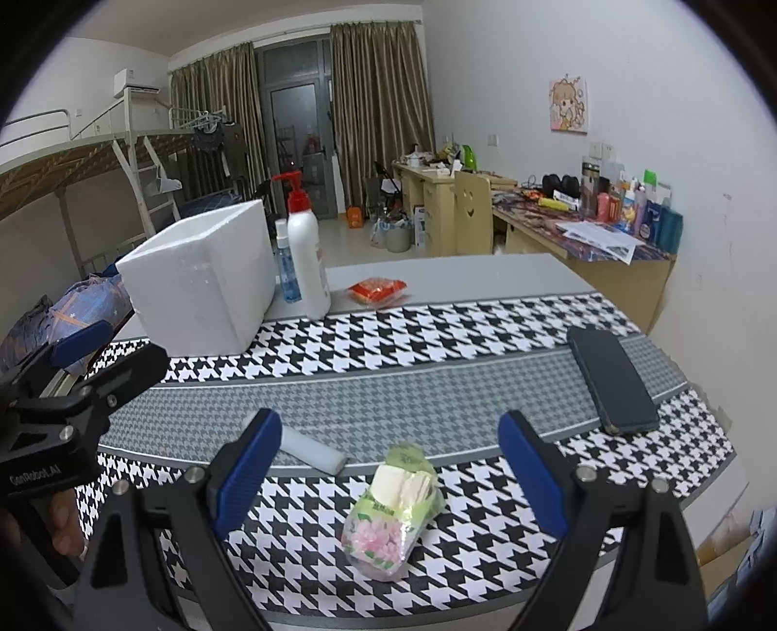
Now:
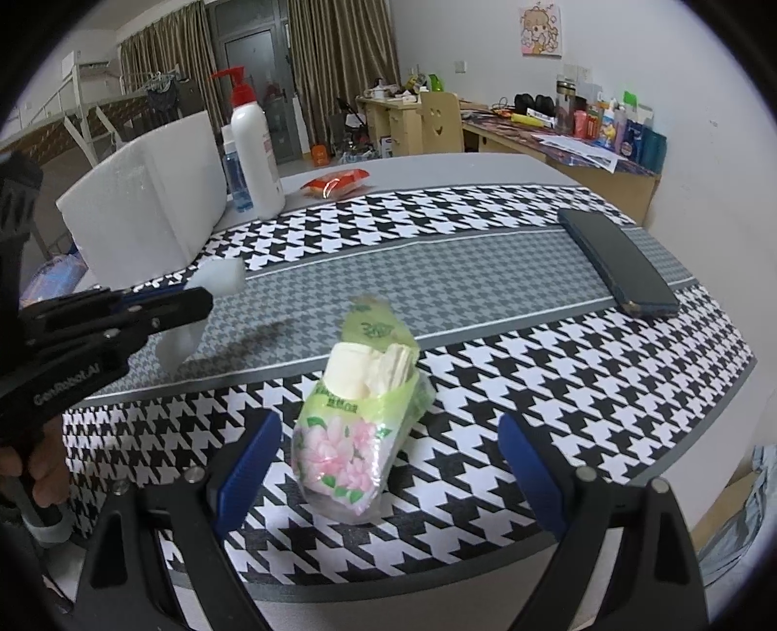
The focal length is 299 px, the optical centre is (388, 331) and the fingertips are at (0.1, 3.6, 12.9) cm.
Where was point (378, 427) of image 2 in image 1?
[406, 525]
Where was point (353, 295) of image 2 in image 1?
[390, 415]
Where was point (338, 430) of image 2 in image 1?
[379, 524]
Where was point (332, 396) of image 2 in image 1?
[377, 502]
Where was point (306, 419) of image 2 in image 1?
[357, 514]
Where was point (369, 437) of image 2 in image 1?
[401, 531]
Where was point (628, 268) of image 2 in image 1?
[616, 390]
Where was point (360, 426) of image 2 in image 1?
[395, 524]
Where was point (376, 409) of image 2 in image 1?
[406, 515]
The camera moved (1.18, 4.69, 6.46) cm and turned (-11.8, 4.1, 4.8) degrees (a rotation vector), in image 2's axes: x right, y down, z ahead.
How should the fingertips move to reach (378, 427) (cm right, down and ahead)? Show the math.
Same point in image 1: (406, 525)
Lens distortion: too large to triangulate
Depth: about 11.1 cm
Right of the camera = (x - centre x) * depth / focal length = (378 - 388) * 11.1 / 299 = -0.4 cm
Down from the camera = (y - centre y) * depth / focal length = (427 - 331) * 11.1 / 299 = 3.6 cm
Offset = (right, down, depth) - fingertips = (-0.4, 3.6, 11.1) - (0.1, 3.6, 12.9) = (-0.5, 0.0, -1.8) cm
Would the fingertips close on that exact spot? yes
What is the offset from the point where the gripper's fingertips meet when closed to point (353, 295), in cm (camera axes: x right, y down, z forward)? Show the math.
Same point in image 1: (390, 415)
Lens distortion: small
Without the rotation = (390, 415) rotated by (11.8, -4.1, -4.8) degrees = (373, 352)
Shift in y = 352 - 295 = 57 px
Pixels from centre = 352 - 331 = 21 px
Depth = (focal length * move down - pixels from centre * move ahead) / shift = (299 * 4.69 - 21 * 6.46) / 57 = (1402.31 - 135.66) / 57 = 1266.65 / 57 = 22.2 cm
Right of the camera = (x - centre x) * depth / focal length = (353 - 388) * 22.2 / 299 = -2.6 cm
Down from the camera = (y - centre y) * depth / focal length = (295 - 331) * 22.2 / 299 = -2.7 cm
Offset = (right, down, depth) - fingertips = (-2.6, -2.7, 22.2) - (0.1, 3.6, 12.9) = (-2.7, -6.3, 9.3) cm
Would the fingertips close on that exact spot? no
